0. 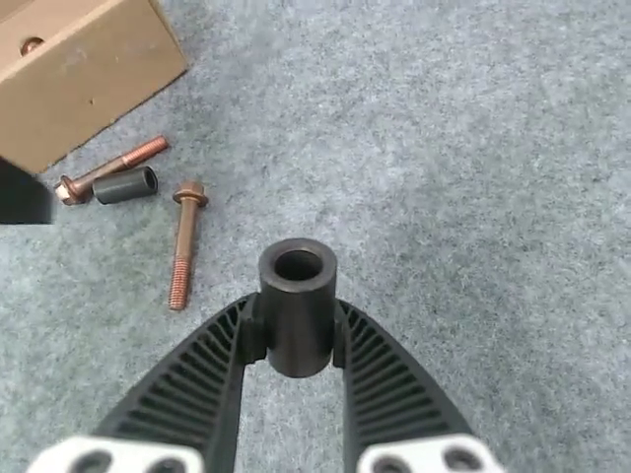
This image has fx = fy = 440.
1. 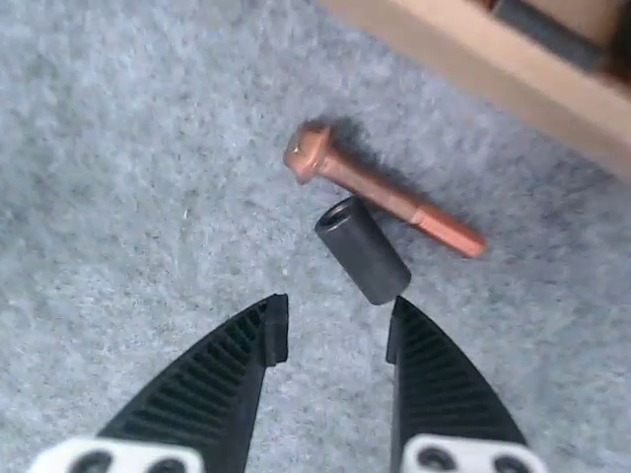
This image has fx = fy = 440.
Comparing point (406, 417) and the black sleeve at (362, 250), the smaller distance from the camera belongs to point (406, 417).
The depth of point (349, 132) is fifteen centimetres.
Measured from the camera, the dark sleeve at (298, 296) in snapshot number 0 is ten centimetres away.
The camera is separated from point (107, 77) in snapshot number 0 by twenty-nine centimetres.
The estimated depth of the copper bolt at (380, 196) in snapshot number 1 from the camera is fourteen centimetres.
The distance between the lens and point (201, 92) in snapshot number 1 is fourteen centimetres.
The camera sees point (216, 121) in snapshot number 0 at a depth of thirty centimetres.
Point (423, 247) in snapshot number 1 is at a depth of sixteen centimetres.
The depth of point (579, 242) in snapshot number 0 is twenty-three centimetres.
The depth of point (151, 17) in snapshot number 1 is thirteen centimetres.
